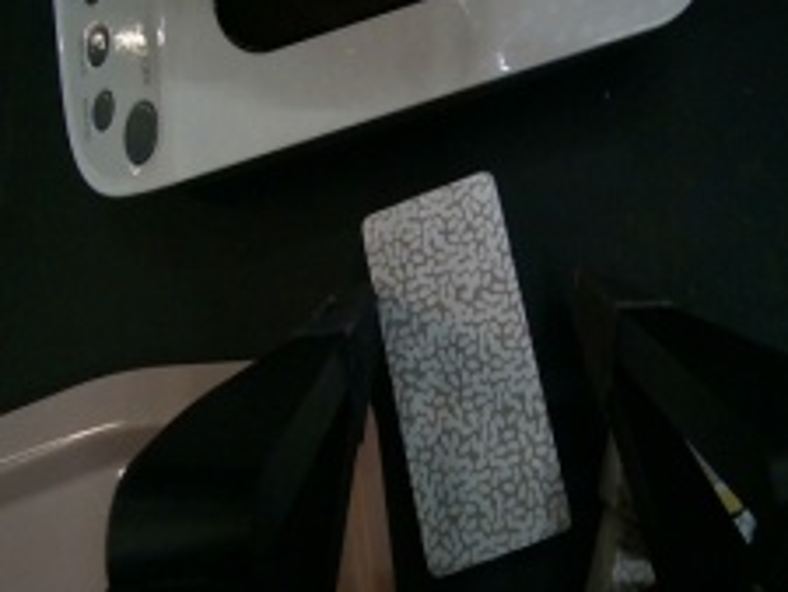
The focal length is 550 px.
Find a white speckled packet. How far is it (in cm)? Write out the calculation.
Position in the image: (488, 481)
Edges: (397, 389), (534, 359)
Size in pixels = √((534 − 397)² + (389 − 359)²) = 140 px
Actual size ≈ 3.8 cm
Depth = focal length × actual size ÷ size in pixels = 550 × 3.8 ÷ 140 = 14.9 cm
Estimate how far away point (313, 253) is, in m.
0.171
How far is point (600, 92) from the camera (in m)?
0.174
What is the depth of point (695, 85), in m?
0.172
